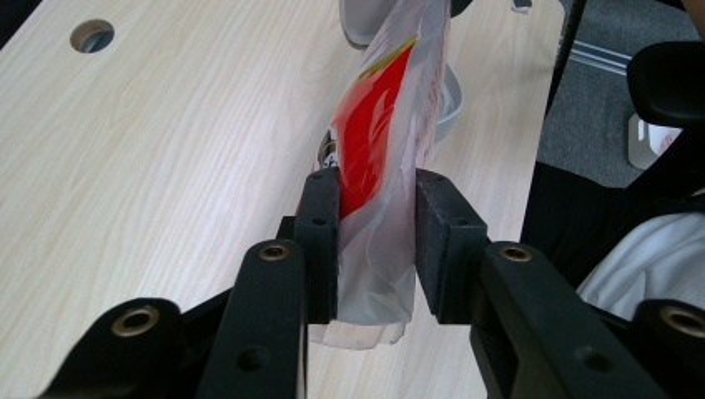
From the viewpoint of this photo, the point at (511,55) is 42 cm away.
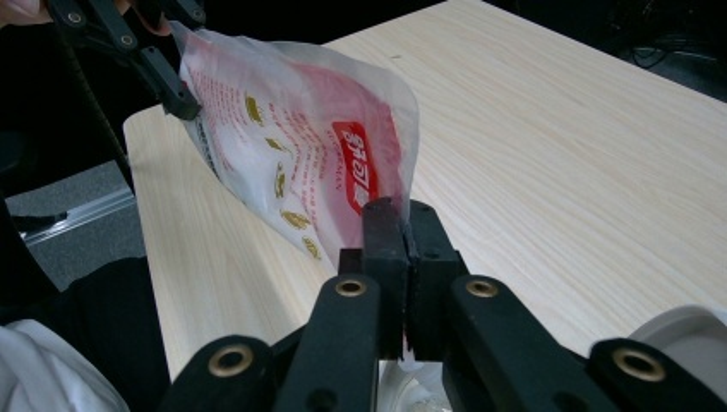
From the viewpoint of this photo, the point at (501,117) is 42 cm away.
